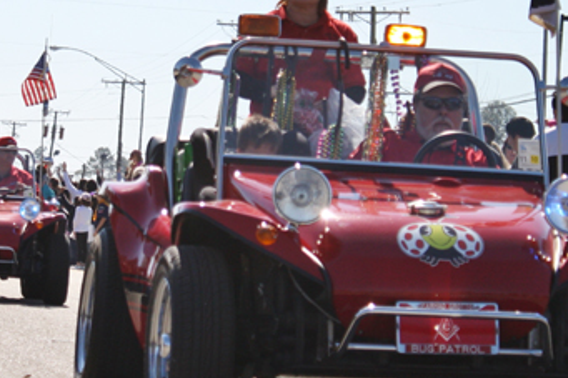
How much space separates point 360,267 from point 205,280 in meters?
0.57

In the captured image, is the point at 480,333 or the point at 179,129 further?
the point at 179,129

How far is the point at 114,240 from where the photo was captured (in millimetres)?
7350

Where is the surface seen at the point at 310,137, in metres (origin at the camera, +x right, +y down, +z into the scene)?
(0.12, -0.23, 7.10)

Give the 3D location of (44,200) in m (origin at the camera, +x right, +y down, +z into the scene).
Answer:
(-2.60, 0.13, 17.35)

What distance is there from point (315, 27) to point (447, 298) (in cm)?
254

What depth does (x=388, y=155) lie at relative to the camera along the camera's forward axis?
282 inches

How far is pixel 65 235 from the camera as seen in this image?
54.5 feet

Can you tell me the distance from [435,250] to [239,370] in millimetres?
861

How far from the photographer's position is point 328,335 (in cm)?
591

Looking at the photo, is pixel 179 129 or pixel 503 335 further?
pixel 179 129

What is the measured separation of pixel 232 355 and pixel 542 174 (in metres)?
2.08

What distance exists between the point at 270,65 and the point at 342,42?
37cm

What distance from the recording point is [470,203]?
6.63 m

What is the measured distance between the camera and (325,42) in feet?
24.0

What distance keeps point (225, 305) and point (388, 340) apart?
0.60 m

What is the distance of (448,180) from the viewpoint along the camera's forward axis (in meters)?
7.02

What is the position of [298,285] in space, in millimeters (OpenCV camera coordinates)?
(55, 357, 5965)

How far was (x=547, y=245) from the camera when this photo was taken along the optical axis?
6.17 m

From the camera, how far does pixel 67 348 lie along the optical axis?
1050 centimetres
